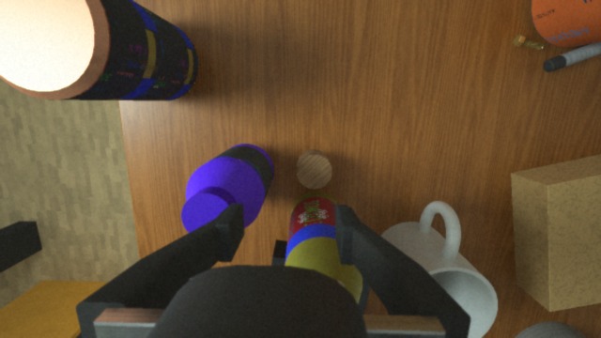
* **remaining end effector advance to the bottle at (318,240):** 0.015 meters
* **the mug at (446,259) distance (gripper tips):** 0.136 meters
* **the cylinder at (314,169) target offset from the jaw tips:** right 0.015 meters, then up 0.008 meters, then forward 0.086 meters
* **closer to fingertips, the box at (559,233) vs the bottle at (228,185):** the bottle
* **Wrist-cam up/down from the gripper axis toward pixel (122,67):** up
* **the can at (94,51) vertical alignment error from the gripper axis, hand camera:** up 0.089 meters
